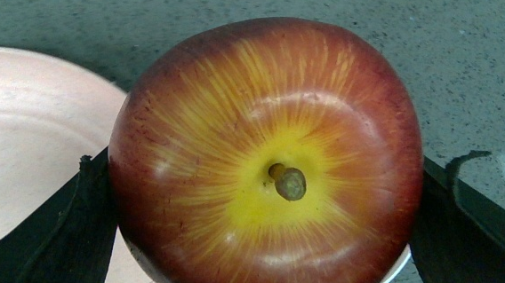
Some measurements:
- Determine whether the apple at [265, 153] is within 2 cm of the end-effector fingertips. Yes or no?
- no
